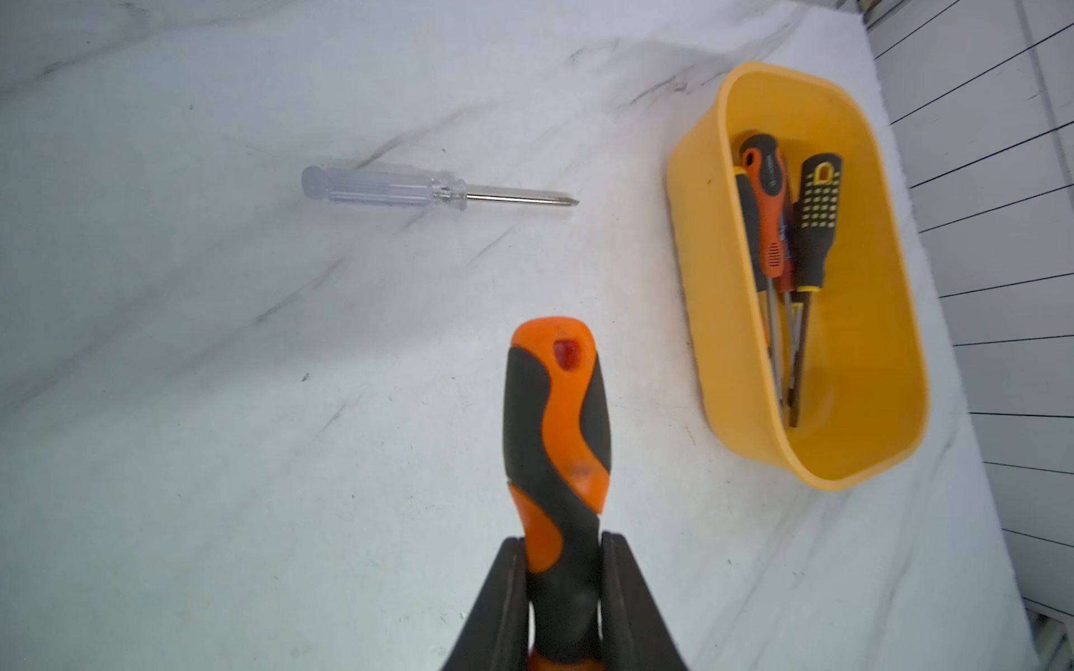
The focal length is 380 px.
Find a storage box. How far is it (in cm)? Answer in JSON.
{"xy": [709, 325], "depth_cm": 23.8}
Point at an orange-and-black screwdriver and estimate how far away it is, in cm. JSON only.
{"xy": [558, 418], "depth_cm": 7.6}
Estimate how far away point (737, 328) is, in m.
0.21
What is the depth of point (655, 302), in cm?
25.4
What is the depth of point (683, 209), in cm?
24.8
